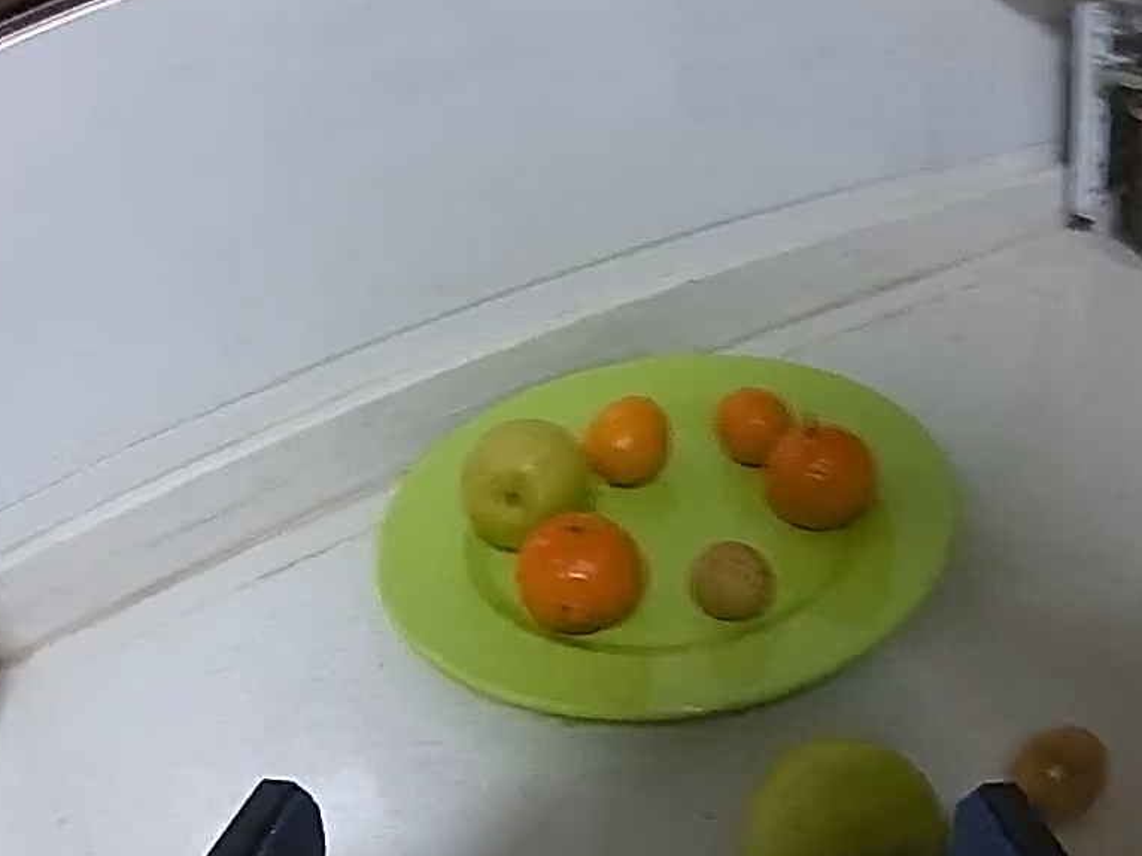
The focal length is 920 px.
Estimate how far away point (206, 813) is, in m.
0.276
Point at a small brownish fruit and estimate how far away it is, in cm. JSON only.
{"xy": [734, 580], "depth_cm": 30.0}
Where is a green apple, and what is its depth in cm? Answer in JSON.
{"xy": [524, 480], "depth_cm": 33.1}
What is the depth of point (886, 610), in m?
0.287
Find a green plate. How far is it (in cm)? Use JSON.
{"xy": [883, 488], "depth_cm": 34.4}
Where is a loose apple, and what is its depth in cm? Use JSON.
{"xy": [843, 835], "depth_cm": 19.7}
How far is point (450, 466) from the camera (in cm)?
38.8
